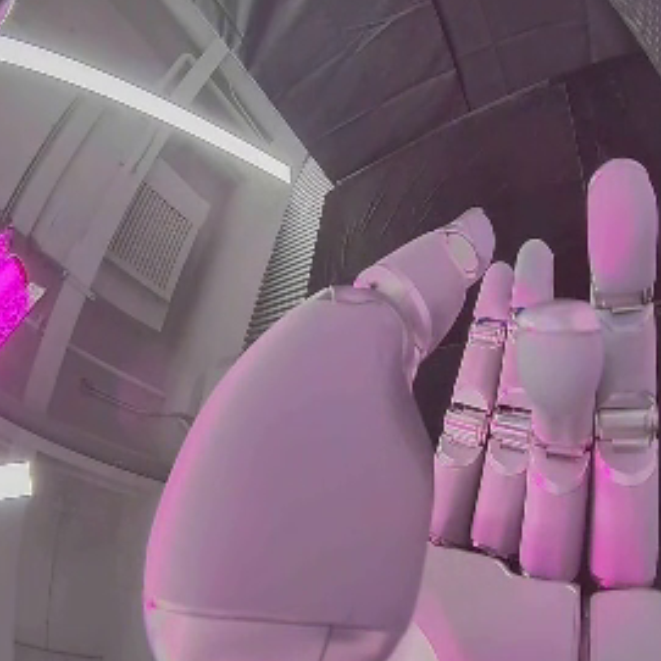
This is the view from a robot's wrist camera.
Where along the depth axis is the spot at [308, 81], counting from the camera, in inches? roughly 46.3in
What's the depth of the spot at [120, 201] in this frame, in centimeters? roughly 161.1cm
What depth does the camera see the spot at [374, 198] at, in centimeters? roughly 126.9cm
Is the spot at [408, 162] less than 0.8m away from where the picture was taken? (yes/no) no
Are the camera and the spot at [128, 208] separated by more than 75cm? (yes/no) yes
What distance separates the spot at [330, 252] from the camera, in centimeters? roughly 134.6cm
